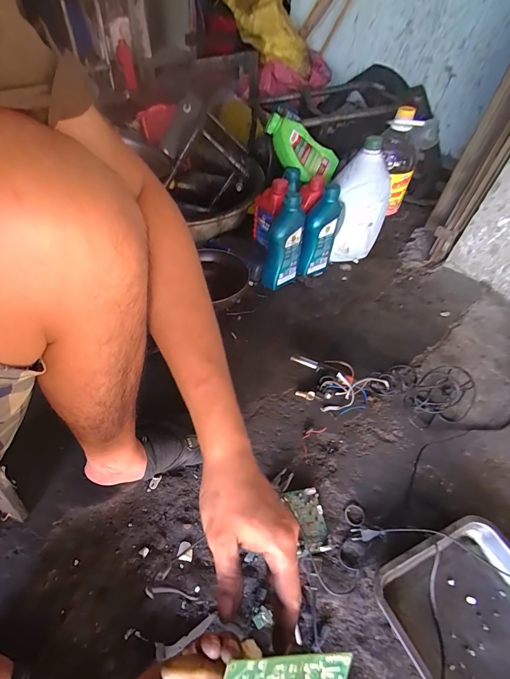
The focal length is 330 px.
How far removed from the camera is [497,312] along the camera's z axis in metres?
1.014

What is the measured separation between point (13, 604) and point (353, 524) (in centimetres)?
58.4

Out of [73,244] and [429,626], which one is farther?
[429,626]

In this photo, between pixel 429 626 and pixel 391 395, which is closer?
pixel 429 626

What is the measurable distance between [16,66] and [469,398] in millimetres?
907

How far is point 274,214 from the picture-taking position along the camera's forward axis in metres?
1.022

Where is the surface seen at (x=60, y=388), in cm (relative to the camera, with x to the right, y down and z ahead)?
(-17.1, 4.6, 27.3)

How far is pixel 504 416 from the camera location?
782 mm

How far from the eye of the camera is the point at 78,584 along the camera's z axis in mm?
449

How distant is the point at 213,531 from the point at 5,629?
17.83 inches

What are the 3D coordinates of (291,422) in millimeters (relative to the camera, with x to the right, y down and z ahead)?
(74, 191, 701)

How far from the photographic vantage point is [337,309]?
3.215ft

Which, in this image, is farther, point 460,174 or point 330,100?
point 330,100

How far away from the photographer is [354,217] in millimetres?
1092

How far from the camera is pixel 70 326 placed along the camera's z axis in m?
0.226

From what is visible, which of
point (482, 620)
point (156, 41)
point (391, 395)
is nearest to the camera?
point (482, 620)

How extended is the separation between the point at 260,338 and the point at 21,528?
2.146ft

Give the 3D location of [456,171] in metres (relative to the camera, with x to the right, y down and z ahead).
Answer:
(0.604, -0.480, 1.194)

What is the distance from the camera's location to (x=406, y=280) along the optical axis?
43.49 inches

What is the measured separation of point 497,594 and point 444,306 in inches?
28.10

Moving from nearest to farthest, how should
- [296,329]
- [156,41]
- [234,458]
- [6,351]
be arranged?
[6,351] → [234,458] → [296,329] → [156,41]

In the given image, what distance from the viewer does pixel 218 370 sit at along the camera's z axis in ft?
1.000

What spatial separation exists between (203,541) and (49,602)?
0.846 feet
